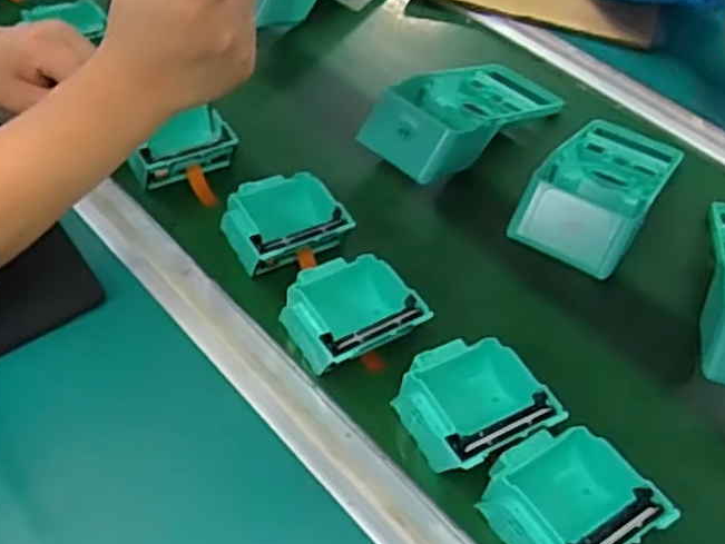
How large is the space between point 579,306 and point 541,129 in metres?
0.206

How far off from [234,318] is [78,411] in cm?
11.2

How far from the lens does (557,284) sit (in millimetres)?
566

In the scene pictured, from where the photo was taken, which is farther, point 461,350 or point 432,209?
point 432,209

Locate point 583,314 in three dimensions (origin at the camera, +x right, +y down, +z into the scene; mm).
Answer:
(157, 30, 550)

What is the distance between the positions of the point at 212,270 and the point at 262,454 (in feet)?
0.518

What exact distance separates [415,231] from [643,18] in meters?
0.398

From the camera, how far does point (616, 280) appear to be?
577mm

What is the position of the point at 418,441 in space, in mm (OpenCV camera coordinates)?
(33, 101, 455)

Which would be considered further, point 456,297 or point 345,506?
point 456,297

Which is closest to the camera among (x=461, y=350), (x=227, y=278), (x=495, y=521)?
(x=495, y=521)

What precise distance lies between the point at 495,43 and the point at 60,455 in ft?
1.849

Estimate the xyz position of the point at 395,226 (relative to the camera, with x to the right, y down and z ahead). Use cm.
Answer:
(2.5, -3.4, 57.1)

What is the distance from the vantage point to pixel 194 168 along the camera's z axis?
592 millimetres

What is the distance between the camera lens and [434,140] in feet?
1.906

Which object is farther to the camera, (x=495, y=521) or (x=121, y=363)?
(x=121, y=363)

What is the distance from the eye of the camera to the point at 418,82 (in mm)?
647

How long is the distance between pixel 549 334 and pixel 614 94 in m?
0.293

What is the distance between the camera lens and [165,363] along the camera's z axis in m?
0.476

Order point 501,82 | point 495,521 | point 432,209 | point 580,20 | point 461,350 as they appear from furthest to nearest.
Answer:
point 580,20
point 501,82
point 432,209
point 461,350
point 495,521

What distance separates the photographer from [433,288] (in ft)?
1.778

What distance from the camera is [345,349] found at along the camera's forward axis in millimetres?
455

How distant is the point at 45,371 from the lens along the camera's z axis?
18.39 inches
